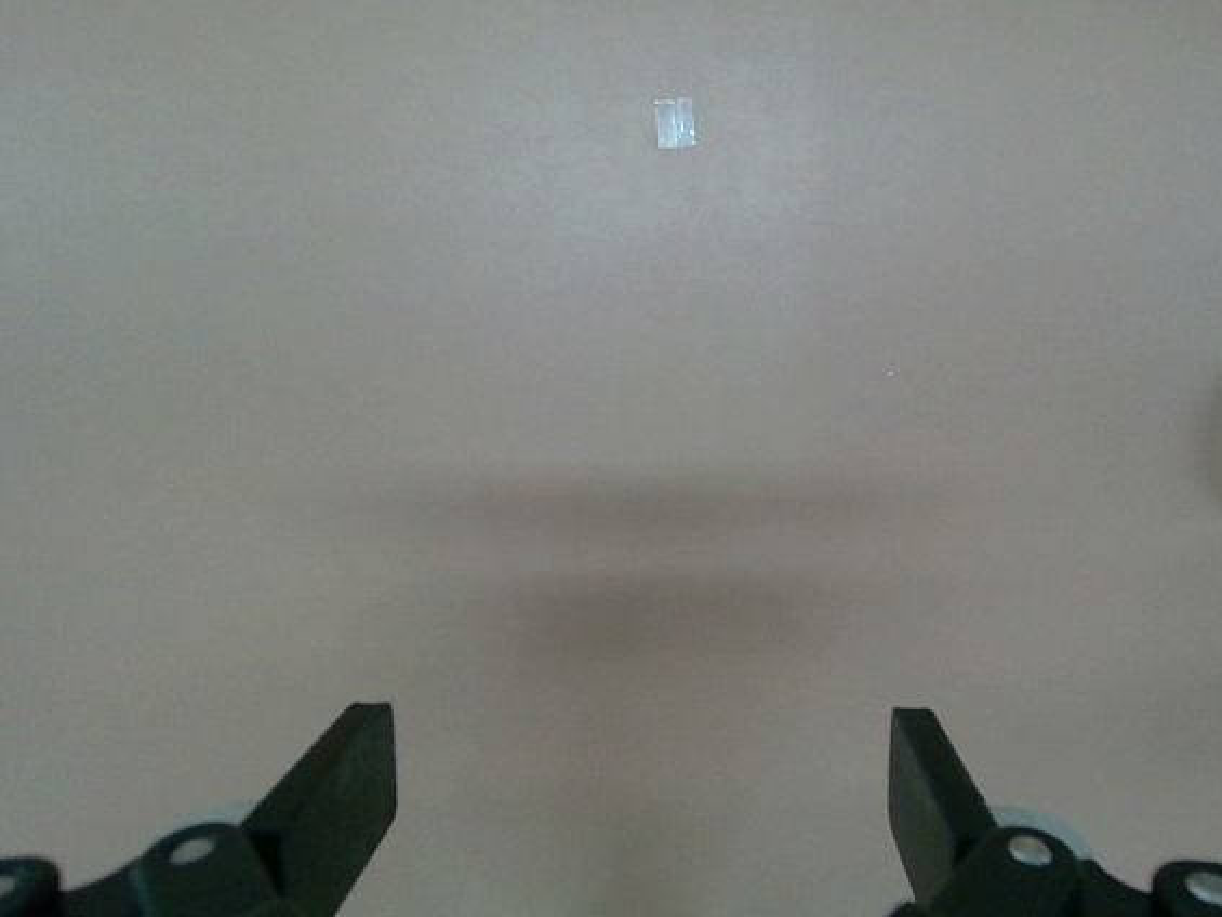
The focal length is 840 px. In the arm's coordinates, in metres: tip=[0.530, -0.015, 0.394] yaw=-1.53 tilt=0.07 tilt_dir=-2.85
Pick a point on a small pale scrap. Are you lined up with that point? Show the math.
Small pale scrap: at (675, 117)
Going straight down, the gripper lands at: (673, 406)
Offset right in the picture ≈ 0.006 m
Offset up in the picture ≈ 0.186 m
Picture right, in the arm's axes = (cos(yaw), sin(yaw)) = (cos(-1.53), sin(-1.53)) = (0.041, -0.999)
Picture up, in the arm's axes = (-sin(yaw), cos(yaw)) = (0.999, 0.041)
Move = offset right × picture right + offset up × picture up = 0.006 × (0.041, -0.999) + 0.186 × (0.999, 0.041) = (0.186, 0.002) m
Target = tip + move = (0.530, -0.015) + (0.186, 0.002) = (0.716, -0.013) m
Distance to move = √(0.186² + 0.002²) = 0.186 m
Lined up (within 0.02 m)? 0.186 ≥ 0.02, so no
